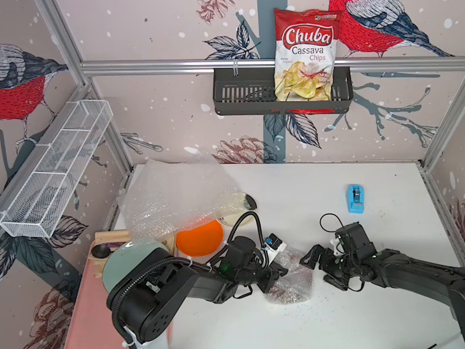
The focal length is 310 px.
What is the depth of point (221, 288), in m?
0.68
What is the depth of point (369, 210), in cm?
109.1
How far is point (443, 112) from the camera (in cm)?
109.3
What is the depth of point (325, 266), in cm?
81.2
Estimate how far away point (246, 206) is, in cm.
109.4
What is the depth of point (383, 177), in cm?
118.9
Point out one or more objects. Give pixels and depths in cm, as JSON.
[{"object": "blue tape dispenser", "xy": [356, 196], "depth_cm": 108.0}]
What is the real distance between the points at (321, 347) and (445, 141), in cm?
85.3
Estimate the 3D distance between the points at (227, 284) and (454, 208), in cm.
88.0
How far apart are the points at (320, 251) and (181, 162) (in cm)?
65.3
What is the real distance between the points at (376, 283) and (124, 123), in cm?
96.2
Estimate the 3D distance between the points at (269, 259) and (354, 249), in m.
0.21
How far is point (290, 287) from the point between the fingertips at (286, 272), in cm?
6.3
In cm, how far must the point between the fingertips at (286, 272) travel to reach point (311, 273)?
7.4
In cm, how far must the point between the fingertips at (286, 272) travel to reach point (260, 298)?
10.3
